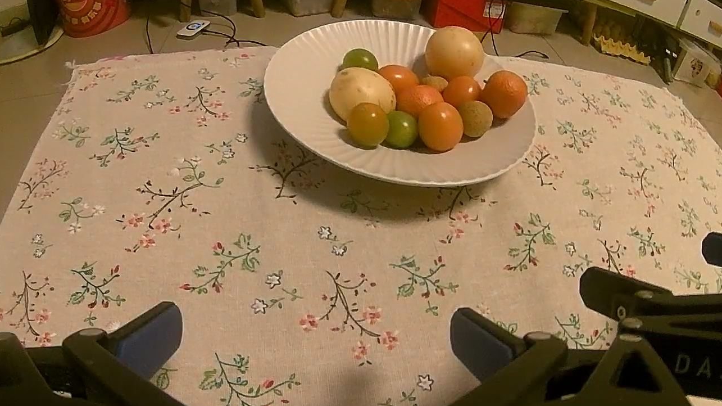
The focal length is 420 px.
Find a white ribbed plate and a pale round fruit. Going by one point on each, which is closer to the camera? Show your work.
White ribbed plate: at (302, 70), depth ≈ 32.2 cm
Pale round fruit: at (352, 87), depth ≈ 28.7 cm
Compare the depths: 28.7 < 32.2
Closer to the camera: pale round fruit
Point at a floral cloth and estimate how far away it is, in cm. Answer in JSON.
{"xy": [315, 283], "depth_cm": 23.9}
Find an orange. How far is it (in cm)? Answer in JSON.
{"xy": [414, 100], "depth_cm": 29.5}
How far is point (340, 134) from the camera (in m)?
0.29
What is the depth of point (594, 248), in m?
0.25
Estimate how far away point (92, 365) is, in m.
0.07
